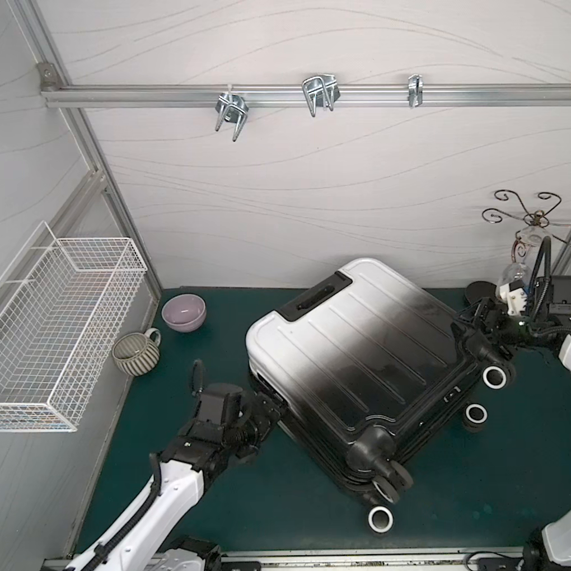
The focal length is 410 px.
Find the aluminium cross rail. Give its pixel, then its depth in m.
(52, 96), 0.784 m
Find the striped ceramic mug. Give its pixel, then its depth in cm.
(134, 352), 106.8 cm
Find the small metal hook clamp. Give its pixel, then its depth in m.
(415, 96), 0.796 m
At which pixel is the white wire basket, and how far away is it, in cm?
(30, 354), 69.6 cm
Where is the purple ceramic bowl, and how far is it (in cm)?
(183, 312), 114.6 cm
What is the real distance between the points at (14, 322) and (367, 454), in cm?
62.2
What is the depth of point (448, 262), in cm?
122.4
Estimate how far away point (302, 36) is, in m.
0.78
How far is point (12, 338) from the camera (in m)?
0.67
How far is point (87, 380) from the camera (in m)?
0.63
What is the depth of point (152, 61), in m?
0.80
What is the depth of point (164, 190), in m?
1.00
